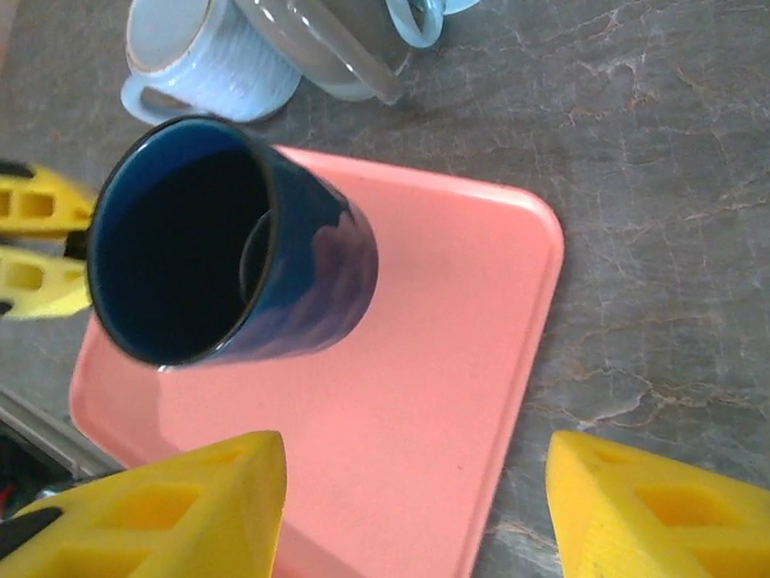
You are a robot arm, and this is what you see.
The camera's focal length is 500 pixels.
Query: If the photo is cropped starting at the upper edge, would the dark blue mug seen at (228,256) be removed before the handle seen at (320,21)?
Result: No.
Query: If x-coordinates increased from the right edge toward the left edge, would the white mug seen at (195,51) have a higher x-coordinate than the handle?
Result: Yes.
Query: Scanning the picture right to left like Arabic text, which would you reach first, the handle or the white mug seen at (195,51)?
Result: The handle.
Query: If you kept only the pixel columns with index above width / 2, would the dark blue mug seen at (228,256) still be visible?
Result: No.
